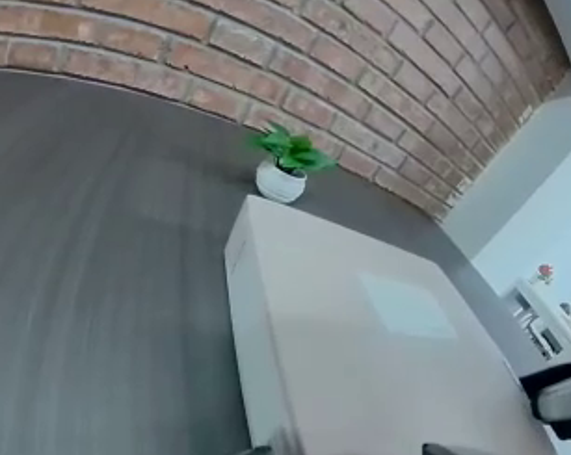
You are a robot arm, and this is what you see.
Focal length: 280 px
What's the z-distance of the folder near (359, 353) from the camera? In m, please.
It's about 0.110m away.

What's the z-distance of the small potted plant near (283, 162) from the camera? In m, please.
It's about 0.335m away.

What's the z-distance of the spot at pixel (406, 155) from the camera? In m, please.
It's about 0.734m away.

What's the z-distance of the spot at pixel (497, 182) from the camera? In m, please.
It's about 0.754m away.

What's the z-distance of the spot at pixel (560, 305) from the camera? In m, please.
It's about 1.827m away.

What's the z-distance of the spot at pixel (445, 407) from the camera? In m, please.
It's about 0.098m away.

